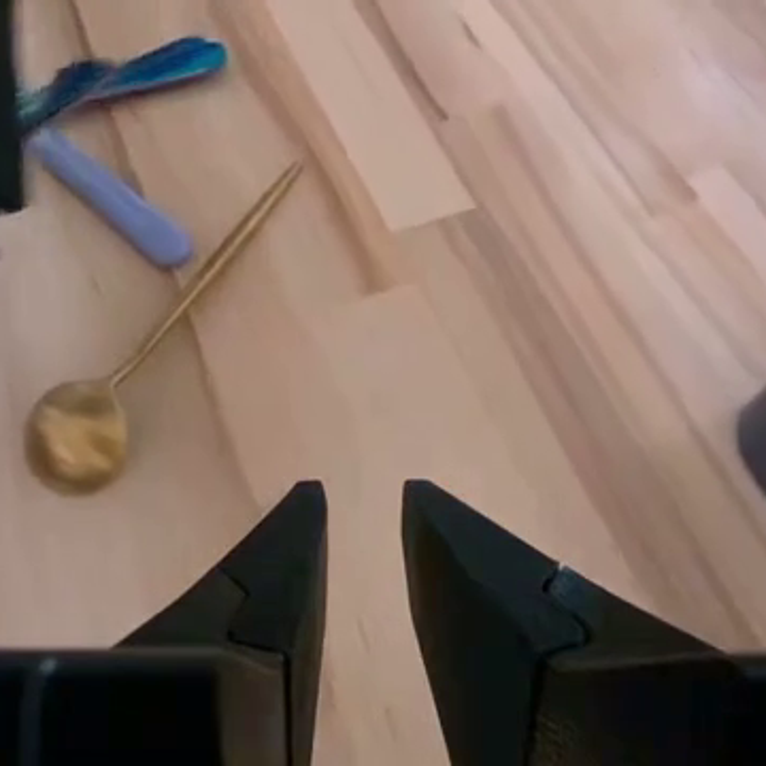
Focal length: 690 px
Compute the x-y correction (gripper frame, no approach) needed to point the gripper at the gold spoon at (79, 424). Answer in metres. 0.092 m left; 0.043 m down
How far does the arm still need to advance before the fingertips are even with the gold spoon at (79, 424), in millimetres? 127 mm
